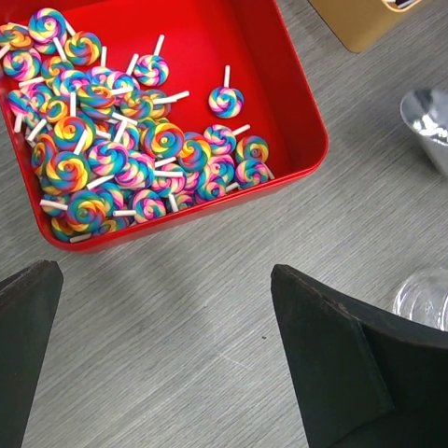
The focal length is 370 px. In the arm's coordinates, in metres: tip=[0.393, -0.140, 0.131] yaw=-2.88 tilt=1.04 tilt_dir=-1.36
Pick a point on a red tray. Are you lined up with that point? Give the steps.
Red tray: pixel (212, 35)
Going straight down, the gripper lands at: (153, 276)
Offset right in the image ≈ 0.045 m
Offset up in the image ≈ 0.188 m
Image right, in the arm's axes = (cos(yaw), sin(yaw)) = (cos(-2.88), sin(-2.88)) = (-0.966, -0.259)
Image up, in the arm's axes = (-sin(yaw), cos(yaw)) = (0.259, -0.966)
Move = offset right × image right + offset up × image up = 0.045 × (-0.966, -0.259) + 0.188 × (0.259, -0.966) = (0.005, -0.193) m
Target = tip + move = (0.393, -0.140) + (0.005, -0.193) = (0.398, -0.333) m
Distance to move = √(0.005² + (-0.193)²) = 0.193 m
Lined up (within 0.02 m)? 0.193 ≥ 0.02, so no
